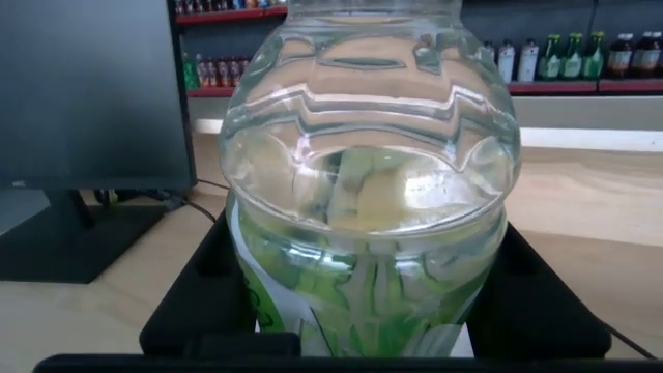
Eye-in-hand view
1. quick q: the point at [48, 242] farther from cam than the point at [125, 177]? Return a boolean.
True
2. The point at [558, 16] — depth, in centimeters?
144.7 cm.
3. Work out which of the point at [63, 256] and the point at [138, 66] is closer to the camera.
The point at [138, 66].
4. The point at [191, 224] vs the point at [136, 287]: is the first one farther from the camera? Return a boolean.
True
